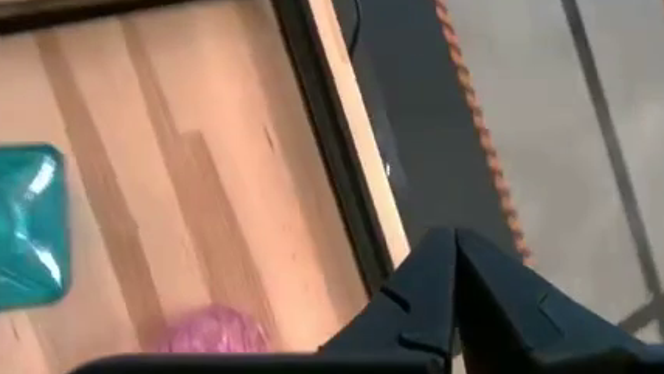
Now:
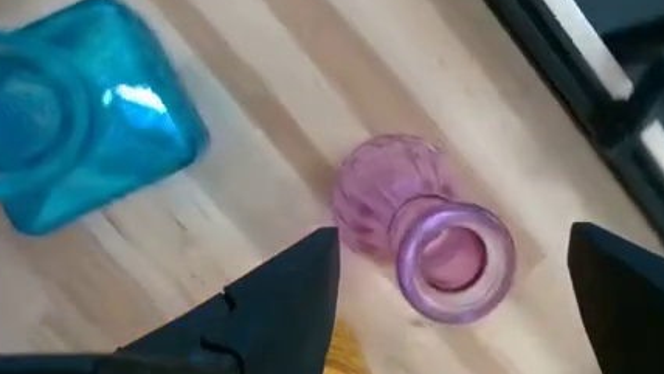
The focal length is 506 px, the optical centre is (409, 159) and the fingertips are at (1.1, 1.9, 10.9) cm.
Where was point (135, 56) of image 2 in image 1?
[52, 209]
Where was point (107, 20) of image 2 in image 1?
[43, 167]
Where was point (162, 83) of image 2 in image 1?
[63, 230]
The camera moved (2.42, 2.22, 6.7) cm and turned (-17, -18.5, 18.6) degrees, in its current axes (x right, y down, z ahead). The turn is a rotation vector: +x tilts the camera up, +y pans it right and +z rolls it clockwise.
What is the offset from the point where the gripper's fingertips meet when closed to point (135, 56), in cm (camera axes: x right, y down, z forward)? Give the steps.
Match in image 1: (52, 209)
Lens distortion: small
With the camera's turn undone = (52, 209) rotated by (17, 18.5, -18.6) degrees = (264, 134)
Shift in x = 264 − 135 = 129 px
Pixels from centre = 264 − 409 = -145 px
Depth = (focal length × move right − pixels from centre × move ahead) / shift = (506 × 2.42 − (-145) × 6.7) / 129 = (1224.52 − (-971.5)) / 129 = 2196.02 / 129 = 17.0 cm
Right of the camera = (x − centre x) × depth / focal length = (135 − 409) × 17.0 / 506 = -9.2 cm
Down from the camera = (y − centre y) × depth / focal length = (56 − 159) × 17.0 / 506 = -3.5 cm
Offset = (right, down, depth) − fingertips = (-9.2, -3.5, 17.0) − (1.1, 1.9, 10.9) = (-10.3, -5.4, 6.1) cm
Between the fingers? no
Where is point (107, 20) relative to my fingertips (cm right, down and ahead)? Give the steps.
Match in image 1: (43, 167)
Lens distortion: small
With the camera's turn undone = (43, 167) rotated by (17, 18.5, -18.6) degrees = (243, 103)
Shift in x = 243 − 107 = 136 px
Pixels from centre = 243 − 409 = -166 px
Depth = (focal length × move right − pixels from centre × move ahead) / shift = (506 × 2.42 − (-166) × 6.7) / 136 = (1224.52 − (-1112.2)) / 136 = 2336.72 / 136 = 17.2 cm
Right of the camera = (x − centre x) × depth / focal length = (107 − 409) × 17.2 / 506 = -10.3 cm
Down from the camera = (y − centre y) × depth / focal length = (20 − 159) × 17.2 / 506 = -4.7 cm
Offset = (right, down, depth) − fingertips = (-10.3, -4.7, 17.2) − (1.1, 1.9, 10.9) = (-11.4, -6.6, 6.3) cm
Between the fingers? no
